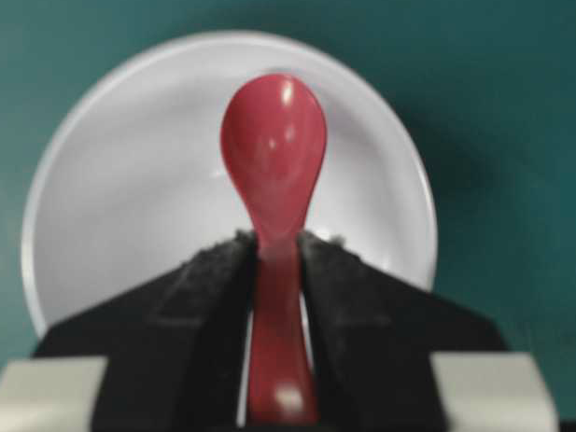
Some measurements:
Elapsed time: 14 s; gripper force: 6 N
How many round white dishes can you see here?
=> Just one
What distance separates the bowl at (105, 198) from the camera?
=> 26.1 centimetres
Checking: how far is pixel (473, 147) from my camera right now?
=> 28.0 centimetres
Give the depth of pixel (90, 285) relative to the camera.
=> 24.8 centimetres
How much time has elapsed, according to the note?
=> 14 seconds
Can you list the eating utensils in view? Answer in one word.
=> Spoon
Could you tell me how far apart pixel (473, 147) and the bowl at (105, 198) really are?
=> 16.7 centimetres
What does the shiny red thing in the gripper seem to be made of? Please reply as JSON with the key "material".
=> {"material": "plastic"}
